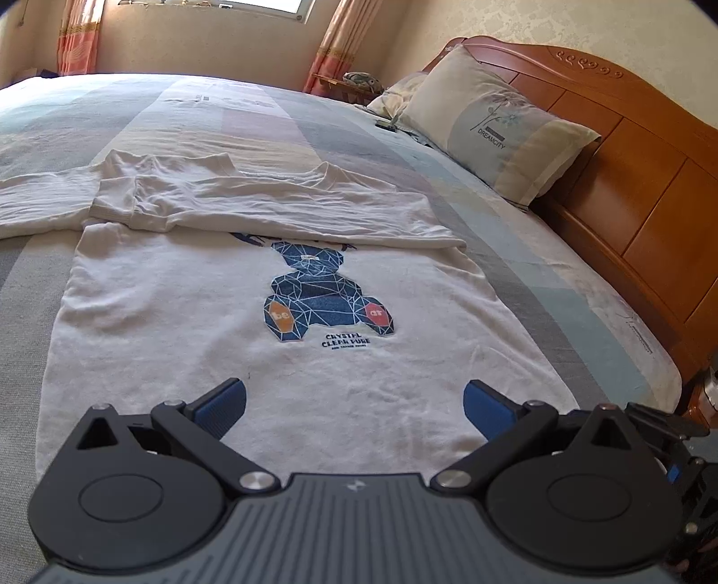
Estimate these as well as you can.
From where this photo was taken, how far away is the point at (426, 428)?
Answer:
200 mm.
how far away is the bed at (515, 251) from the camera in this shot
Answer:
549 mm.
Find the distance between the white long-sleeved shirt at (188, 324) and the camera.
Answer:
197 mm.
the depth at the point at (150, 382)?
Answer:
157 mm.
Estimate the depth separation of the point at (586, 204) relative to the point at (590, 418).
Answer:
701 mm.
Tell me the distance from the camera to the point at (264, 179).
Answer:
370 mm.
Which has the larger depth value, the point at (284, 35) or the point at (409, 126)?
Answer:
The point at (284, 35).
